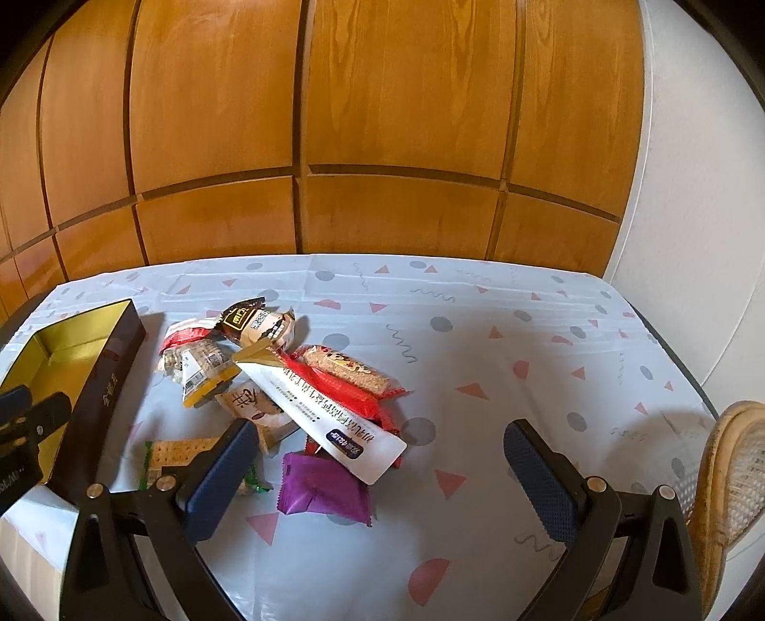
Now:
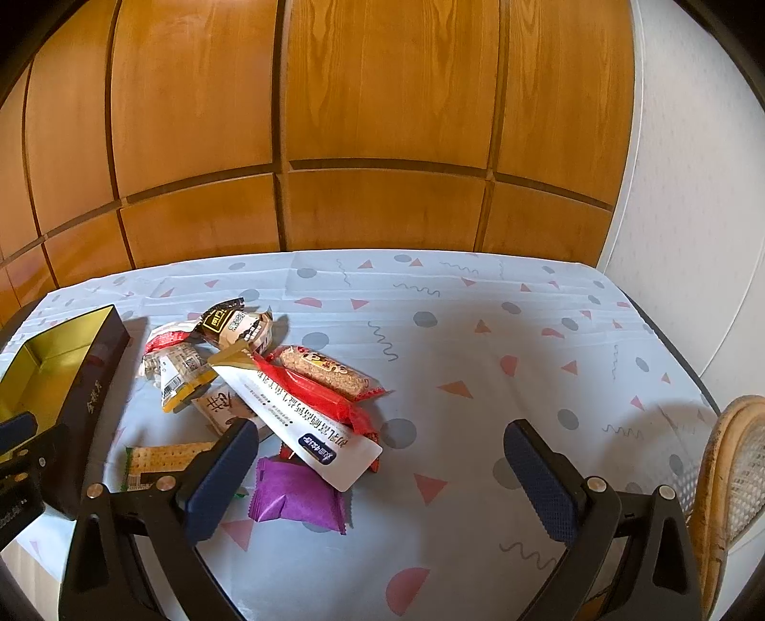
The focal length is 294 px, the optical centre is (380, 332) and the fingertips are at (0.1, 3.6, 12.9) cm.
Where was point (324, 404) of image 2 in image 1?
[351, 401]
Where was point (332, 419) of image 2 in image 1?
[359, 416]
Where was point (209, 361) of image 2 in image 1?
[233, 358]
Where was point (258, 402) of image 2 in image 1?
[285, 398]
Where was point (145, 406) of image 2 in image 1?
[163, 400]
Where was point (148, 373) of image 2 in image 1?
[168, 368]
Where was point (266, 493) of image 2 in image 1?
[294, 486]
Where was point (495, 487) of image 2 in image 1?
[510, 483]
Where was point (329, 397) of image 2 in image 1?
[356, 394]
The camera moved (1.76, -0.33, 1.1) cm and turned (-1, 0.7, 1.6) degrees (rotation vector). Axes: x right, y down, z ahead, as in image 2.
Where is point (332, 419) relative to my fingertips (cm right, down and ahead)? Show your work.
Match in image 1: (359, 416)
Lens distortion: small
Corrected for the turn = (359, 416) rotated by (1, -0.7, -1.6) degrees = (358, 411)
Shift in x = 358 - 332 = 26 px
Pixels from centre = 358 - 380 = -22 px
Depth = (focal length · move right - pixels from centre · move ahead) / shift = (294 · 1.76 - (-22) · 1.1) / 26 = (517.44 - (-24.2)) / 26 = 541.64 / 26 = 20.8 cm
Right of the camera ≈ -3.6 cm
Down from the camera ≈ 6.4 cm
From the fingertips = (right, down, depth) - fingertips = (-3.6, 6.4, 20.8) - (0.1, 3.6, 12.9) = (-3.7, 2.8, 7.9) cm
Would closing now pinch that exact spot? no
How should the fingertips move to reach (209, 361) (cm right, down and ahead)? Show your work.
Match in image 1: (233, 358)
Lens distortion: too large to triangulate
Depth by eye ≈ 23.5 cm
Right of the camera ≈ -15.6 cm
Down from the camera ≈ 2.7 cm
From the fingertips = (right, down, depth) - fingertips = (-15.6, 2.7, 23.5) - (0.1, 3.6, 12.9) = (-15.7, -0.9, 10.6) cm
Would closing now pinch that exact spot? no
